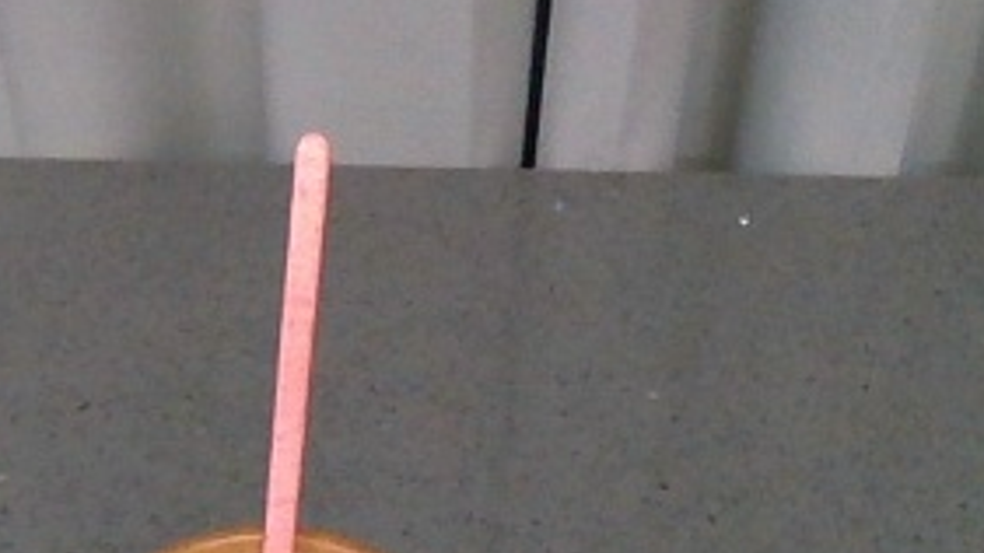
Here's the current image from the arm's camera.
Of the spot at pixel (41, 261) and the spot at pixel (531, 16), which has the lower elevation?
spot at pixel (41, 261)
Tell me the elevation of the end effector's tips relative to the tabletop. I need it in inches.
11.3
